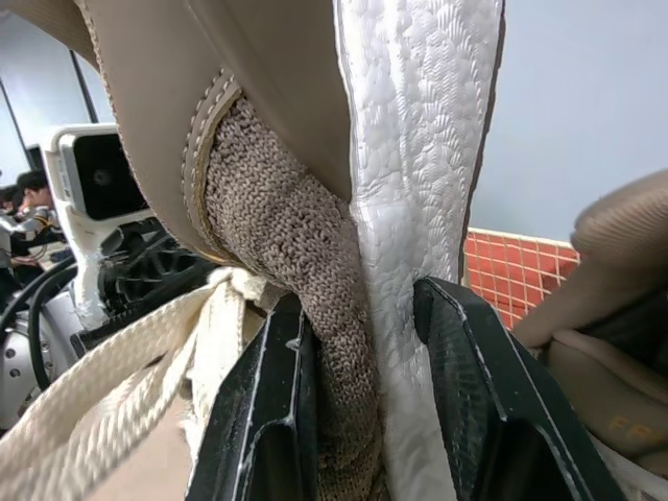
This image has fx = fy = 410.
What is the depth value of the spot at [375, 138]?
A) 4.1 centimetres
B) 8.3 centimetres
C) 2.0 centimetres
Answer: B
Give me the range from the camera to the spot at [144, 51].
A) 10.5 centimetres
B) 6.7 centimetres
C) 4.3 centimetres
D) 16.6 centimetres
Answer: B
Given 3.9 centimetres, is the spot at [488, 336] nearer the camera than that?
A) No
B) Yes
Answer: A
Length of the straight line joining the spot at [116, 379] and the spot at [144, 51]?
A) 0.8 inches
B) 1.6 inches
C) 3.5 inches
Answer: C
